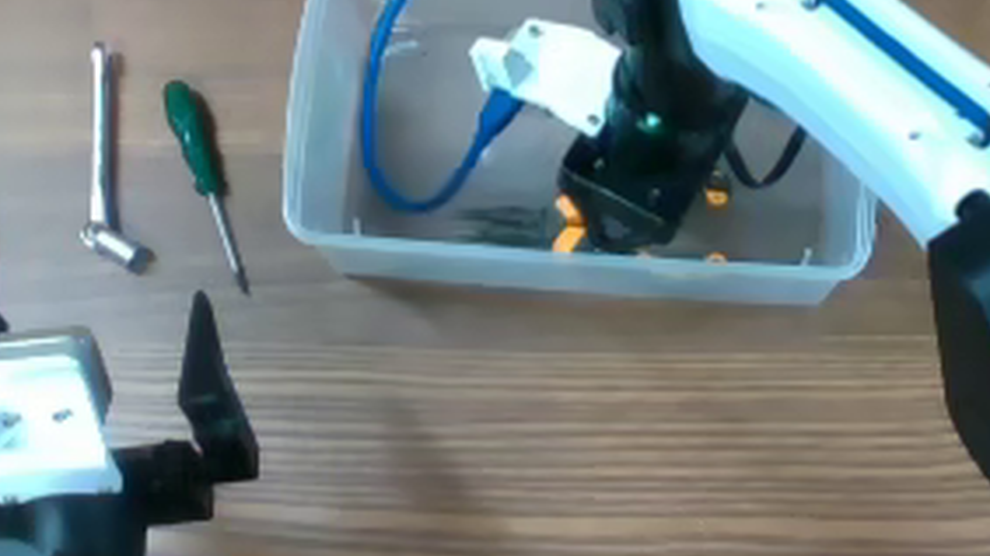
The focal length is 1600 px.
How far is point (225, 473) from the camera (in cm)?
74.3
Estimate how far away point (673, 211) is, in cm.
79.0
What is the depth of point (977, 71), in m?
0.56
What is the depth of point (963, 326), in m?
0.52
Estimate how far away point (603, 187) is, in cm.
79.0
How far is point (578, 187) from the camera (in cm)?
79.3
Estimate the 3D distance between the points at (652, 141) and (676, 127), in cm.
1.8
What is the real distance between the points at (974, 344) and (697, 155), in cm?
29.0
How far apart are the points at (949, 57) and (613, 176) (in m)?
0.26
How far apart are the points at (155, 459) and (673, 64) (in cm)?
28.6
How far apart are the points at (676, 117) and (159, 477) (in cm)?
28.8
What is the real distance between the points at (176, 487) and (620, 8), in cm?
28.6
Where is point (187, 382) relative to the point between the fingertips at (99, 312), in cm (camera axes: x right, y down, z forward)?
5.6, 2.8, -5.6
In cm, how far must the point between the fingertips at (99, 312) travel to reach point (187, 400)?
9.3
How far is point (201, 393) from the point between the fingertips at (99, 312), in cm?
9.5
